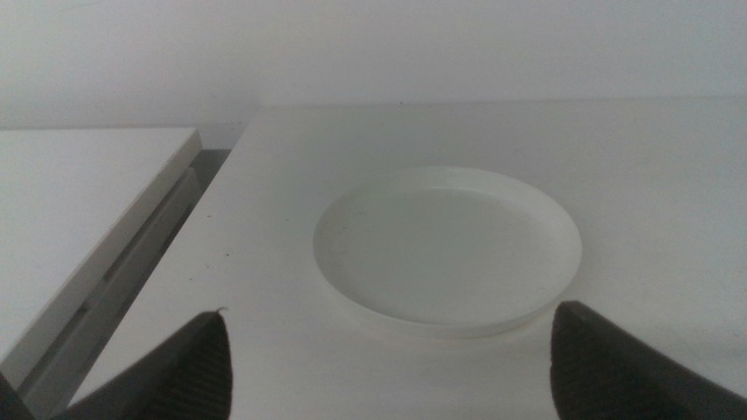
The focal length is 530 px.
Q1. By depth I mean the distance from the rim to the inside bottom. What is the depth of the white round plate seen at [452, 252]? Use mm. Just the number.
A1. 15

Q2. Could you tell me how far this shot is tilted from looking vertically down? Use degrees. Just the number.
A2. 56

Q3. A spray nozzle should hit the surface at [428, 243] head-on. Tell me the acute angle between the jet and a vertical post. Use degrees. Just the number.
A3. 1

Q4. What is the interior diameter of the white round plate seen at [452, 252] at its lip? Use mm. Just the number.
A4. 177

